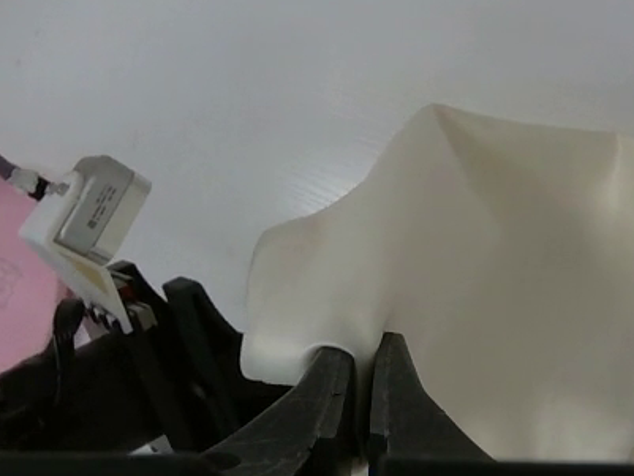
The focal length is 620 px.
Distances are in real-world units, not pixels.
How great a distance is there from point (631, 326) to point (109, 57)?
0.467 meters

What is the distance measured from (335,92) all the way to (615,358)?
0.850 ft

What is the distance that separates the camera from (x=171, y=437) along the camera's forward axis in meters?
0.281

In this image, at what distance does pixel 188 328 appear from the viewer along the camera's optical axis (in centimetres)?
27.9

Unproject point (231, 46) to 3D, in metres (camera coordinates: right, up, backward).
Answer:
(-0.065, 0.148, -0.498)

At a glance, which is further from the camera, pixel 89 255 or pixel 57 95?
pixel 57 95

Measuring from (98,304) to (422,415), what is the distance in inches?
8.99

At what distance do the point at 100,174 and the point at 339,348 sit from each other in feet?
0.587

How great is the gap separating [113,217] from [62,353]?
0.210 ft

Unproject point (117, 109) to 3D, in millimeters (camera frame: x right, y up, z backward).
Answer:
(-165, 107, -548)

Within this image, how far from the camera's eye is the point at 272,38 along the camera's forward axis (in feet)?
1.576

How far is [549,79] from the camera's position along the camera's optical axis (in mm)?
377

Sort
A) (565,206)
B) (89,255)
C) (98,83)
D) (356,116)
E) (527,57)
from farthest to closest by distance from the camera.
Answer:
(98,83) → (356,116) → (527,57) → (565,206) → (89,255)

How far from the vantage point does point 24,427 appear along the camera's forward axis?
26.6 cm

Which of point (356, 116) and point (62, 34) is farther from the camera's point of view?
point (62, 34)

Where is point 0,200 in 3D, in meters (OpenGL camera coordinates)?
(-0.282, 0.033, -0.596)

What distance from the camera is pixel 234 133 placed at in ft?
1.600

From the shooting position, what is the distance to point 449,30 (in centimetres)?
41.3

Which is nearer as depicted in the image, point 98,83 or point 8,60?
point 98,83

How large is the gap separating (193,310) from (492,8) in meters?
0.277

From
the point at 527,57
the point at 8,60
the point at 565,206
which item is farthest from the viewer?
the point at 8,60

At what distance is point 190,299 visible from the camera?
275 millimetres

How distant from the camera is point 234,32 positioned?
498 mm
